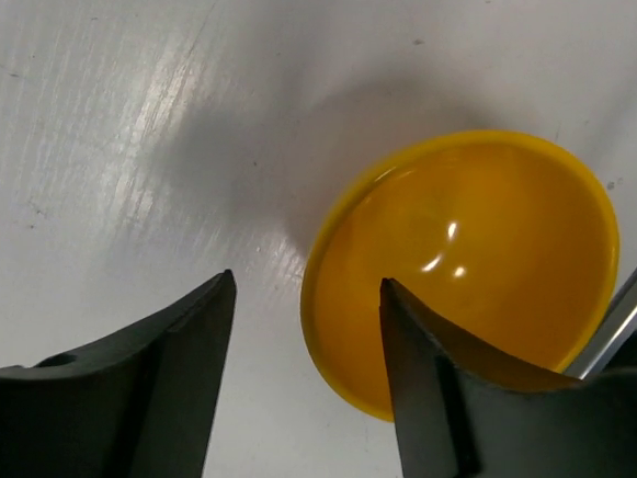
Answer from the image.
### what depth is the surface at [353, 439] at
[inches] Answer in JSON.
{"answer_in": 9.4}

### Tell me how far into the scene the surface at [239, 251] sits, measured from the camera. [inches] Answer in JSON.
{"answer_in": 7.4}

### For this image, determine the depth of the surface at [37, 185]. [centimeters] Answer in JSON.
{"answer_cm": 16.6}

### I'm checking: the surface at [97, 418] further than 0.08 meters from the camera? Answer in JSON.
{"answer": false}

